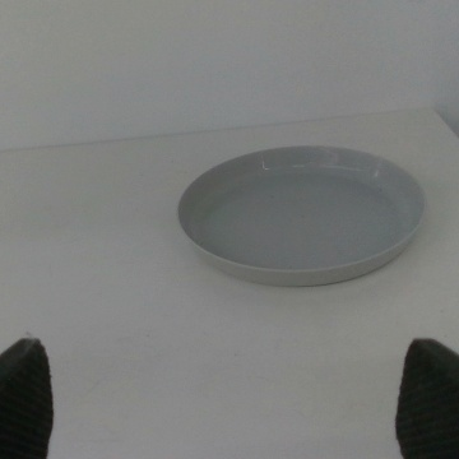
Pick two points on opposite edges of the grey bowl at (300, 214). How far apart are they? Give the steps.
True span ≈ 17.7 cm
Opposite edges: (179, 216), (421, 216)
Span in pixels = 421 - 179 = 242 px
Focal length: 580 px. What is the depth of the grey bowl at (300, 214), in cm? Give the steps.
Distance from the camera = focal length * true span / span in pixels = 580 * 17.7 / 242 = 42.4 cm
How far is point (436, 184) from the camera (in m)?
0.477
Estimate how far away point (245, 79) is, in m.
0.594
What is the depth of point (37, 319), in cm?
38.7
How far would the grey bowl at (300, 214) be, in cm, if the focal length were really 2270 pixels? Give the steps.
Distance from the camera = focal length * true span / span in pixels = 2270 * 17.7 / 242 = 166.0 cm
